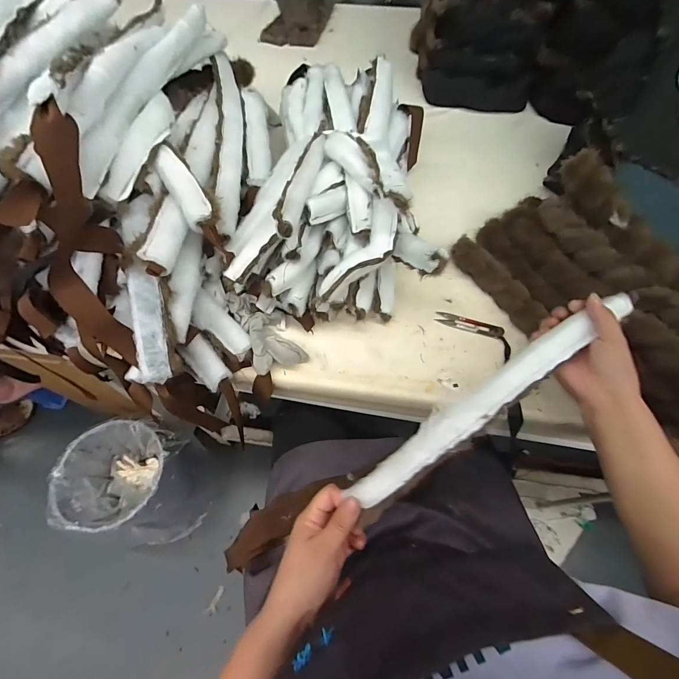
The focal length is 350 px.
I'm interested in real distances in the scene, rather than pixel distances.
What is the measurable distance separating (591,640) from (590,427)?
0.753 ft

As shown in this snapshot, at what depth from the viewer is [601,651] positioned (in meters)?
0.208

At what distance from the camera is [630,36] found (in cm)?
55.9

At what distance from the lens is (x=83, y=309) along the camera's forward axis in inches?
14.99

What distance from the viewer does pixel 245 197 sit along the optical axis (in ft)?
1.773

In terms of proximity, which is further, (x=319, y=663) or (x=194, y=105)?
(x=194, y=105)

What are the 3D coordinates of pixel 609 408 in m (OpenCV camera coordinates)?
(0.291, 0.075, 0.364)

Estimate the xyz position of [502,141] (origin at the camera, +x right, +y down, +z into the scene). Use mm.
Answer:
(368, -445, 780)

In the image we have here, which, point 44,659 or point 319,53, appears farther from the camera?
point 44,659

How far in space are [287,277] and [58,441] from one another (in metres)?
1.440

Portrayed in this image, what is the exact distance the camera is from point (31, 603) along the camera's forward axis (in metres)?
1.205

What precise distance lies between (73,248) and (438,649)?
1.609ft

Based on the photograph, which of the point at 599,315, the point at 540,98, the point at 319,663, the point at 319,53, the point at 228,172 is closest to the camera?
the point at 319,663

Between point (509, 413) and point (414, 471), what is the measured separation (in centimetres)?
19.3

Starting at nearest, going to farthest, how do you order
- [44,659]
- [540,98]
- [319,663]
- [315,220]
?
[319,663] → [315,220] → [540,98] → [44,659]

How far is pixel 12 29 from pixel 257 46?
2.452ft

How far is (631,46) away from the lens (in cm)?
55.4

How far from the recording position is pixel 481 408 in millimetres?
394

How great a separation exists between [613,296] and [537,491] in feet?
2.874

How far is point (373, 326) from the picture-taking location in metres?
0.531

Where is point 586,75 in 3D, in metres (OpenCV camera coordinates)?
(0.464, -0.495, 0.649)

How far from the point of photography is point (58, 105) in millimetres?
328
